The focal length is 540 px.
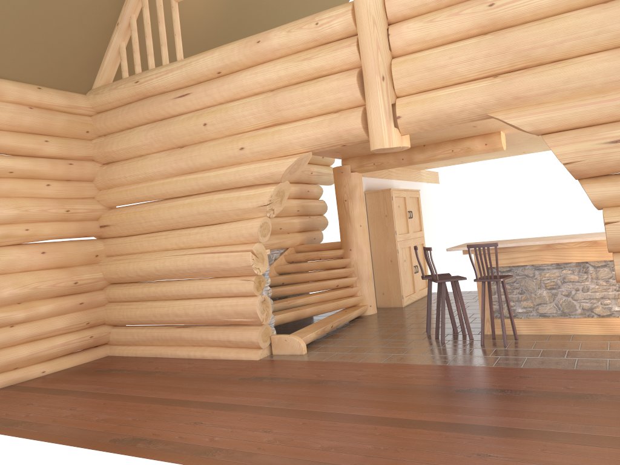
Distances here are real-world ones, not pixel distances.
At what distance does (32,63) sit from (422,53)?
5.78 metres

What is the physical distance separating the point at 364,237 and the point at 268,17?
510cm

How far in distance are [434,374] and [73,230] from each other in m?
6.08

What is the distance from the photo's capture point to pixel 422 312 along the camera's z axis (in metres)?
9.91

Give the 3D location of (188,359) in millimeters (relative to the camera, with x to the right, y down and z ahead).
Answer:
(-1803, 1893, 7974)

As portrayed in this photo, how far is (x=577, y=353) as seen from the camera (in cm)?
613

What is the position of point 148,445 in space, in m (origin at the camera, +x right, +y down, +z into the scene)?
(-1.41, 1.85, 4.68)

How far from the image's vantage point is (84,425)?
17.7 ft

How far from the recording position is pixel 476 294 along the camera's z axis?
451 inches

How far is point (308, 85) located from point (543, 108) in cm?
284

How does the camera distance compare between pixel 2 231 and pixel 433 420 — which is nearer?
pixel 433 420

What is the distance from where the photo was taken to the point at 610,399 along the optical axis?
4608mm

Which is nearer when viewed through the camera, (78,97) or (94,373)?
(94,373)

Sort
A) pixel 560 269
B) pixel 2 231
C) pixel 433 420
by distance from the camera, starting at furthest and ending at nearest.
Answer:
pixel 2 231, pixel 560 269, pixel 433 420

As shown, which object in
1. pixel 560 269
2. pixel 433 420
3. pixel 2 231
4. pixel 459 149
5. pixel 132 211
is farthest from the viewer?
pixel 459 149

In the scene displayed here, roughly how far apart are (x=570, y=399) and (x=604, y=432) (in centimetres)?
73

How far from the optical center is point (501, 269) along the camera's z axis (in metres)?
7.48

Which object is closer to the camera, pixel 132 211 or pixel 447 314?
pixel 132 211

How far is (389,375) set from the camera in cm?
603

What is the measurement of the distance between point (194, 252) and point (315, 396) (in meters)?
3.34

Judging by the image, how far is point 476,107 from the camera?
19.3ft

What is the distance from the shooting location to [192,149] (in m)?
7.94

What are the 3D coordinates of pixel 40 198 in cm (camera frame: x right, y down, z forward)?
(-414, -53, 826)
